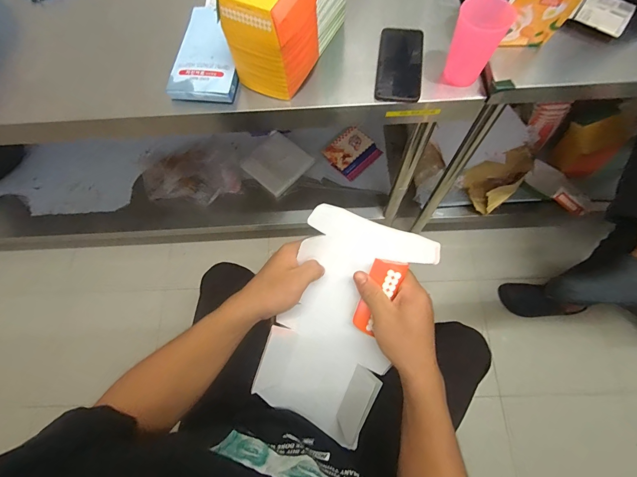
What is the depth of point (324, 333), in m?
0.41
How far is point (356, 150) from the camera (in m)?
1.23
